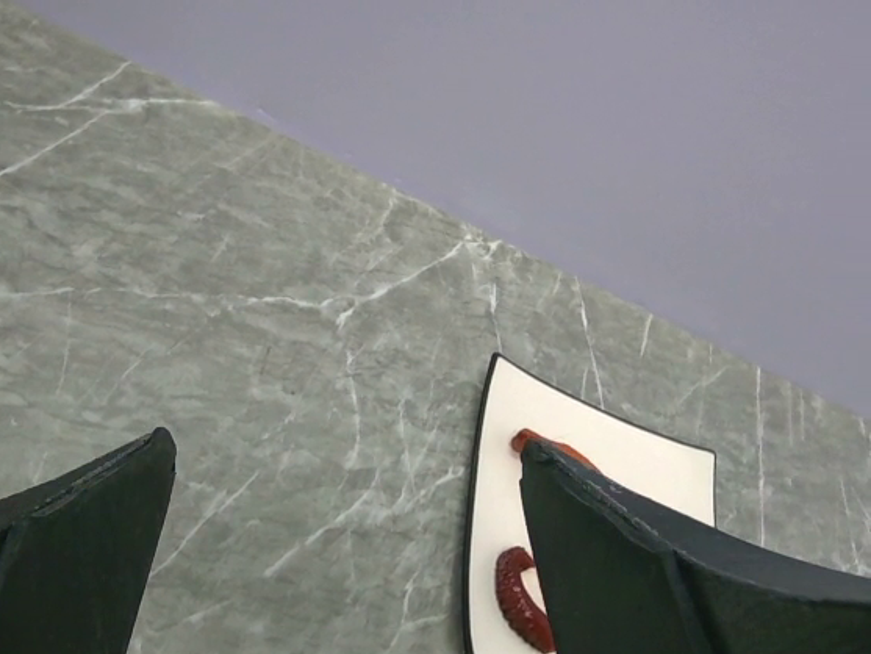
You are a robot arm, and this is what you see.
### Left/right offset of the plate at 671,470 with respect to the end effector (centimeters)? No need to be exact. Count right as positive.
+24

